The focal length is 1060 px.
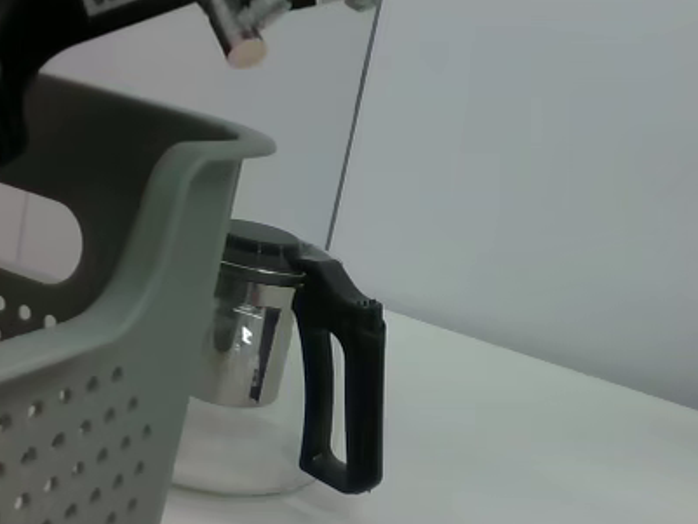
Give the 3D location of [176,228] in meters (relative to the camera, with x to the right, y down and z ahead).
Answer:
(-0.037, -0.007, 0.230)

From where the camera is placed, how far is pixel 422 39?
863 millimetres

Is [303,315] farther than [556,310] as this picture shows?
No

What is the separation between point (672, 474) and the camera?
663 millimetres

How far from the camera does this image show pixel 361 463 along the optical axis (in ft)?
1.59

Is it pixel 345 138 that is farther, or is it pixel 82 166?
pixel 345 138

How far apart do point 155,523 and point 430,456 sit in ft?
1.09

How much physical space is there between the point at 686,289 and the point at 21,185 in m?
0.62

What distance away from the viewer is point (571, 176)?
0.84m

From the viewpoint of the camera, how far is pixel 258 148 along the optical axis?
10.40 inches

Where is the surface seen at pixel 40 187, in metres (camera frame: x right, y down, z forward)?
(-0.092, -0.022, 0.328)

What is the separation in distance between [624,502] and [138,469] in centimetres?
40.4

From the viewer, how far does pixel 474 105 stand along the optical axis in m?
0.86

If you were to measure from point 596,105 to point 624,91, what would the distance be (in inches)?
0.92

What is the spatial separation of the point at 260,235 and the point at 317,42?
38.0 centimetres

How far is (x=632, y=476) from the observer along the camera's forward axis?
0.64 meters

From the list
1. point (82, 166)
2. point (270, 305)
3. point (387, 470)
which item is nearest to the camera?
point (82, 166)

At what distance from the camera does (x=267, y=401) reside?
518mm

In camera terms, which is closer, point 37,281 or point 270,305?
point 37,281

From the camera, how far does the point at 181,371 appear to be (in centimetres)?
27.6

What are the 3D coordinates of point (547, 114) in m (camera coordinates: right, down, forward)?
(0.157, -0.118, 0.839)

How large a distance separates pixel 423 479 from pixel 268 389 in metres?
0.11

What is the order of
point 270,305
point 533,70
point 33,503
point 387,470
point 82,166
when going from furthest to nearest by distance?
point 533,70
point 387,470
point 270,305
point 82,166
point 33,503
